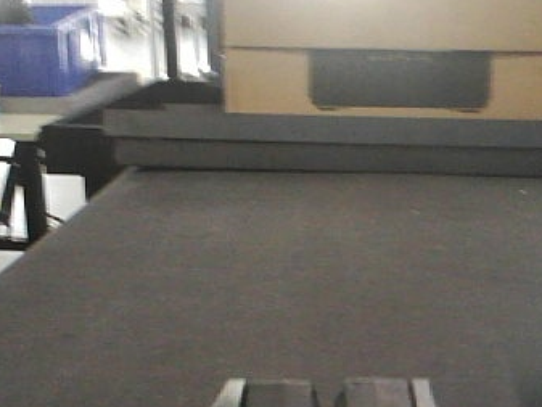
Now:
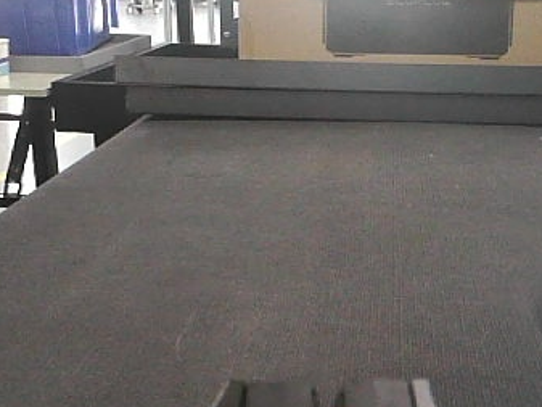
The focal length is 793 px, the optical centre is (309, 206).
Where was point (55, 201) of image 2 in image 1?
[45, 267]
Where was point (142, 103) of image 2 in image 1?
[130, 155]
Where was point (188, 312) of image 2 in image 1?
[179, 393]
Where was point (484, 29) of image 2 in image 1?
[465, 84]
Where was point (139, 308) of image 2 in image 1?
[130, 388]
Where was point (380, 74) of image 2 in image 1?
[365, 127]
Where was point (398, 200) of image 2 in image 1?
[382, 262]
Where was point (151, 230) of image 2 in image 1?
[142, 299]
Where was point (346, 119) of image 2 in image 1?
[332, 171]
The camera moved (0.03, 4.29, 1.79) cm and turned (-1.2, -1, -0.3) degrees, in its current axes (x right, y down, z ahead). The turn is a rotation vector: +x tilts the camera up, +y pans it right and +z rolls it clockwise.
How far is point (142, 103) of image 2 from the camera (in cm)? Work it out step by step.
Match in image 1: (130, 155)
Lens distortion: small
With the camera's turn undone = (130, 155) rotated by (1.2, 1, 0.3) degrees = (145, 138)
Disparity in y = 138 - 103 = 35 px
Pixels from centre = 138 - 206 = -68 px
Depth = (focal length * move down - pixels from centre * move ahead) / disparity = (793 * 4.29 - (-68) * 1.79) / 35 = (3401.97 - (-121.72)) / 35 = 3523.69 / 35 = 100.7 cm
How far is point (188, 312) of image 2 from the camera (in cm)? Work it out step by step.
Match in image 1: (179, 393)
Lens distortion: small
With the camera's turn undone = (179, 393) rotated by (1.2, 1, 0.3) degrees = (193, 374)
Disparity in y = 374 - 312 = 62 px
Pixels from centre = 374 - 206 = 168 px
Depth = (focal length * move down - pixels from centre * move ahead) / disparity = (793 * 4.29 - 168 * 1.79) / 62 = (3401.97 - 300.72) / 62 = 3101.25 / 62 = 50.0 cm
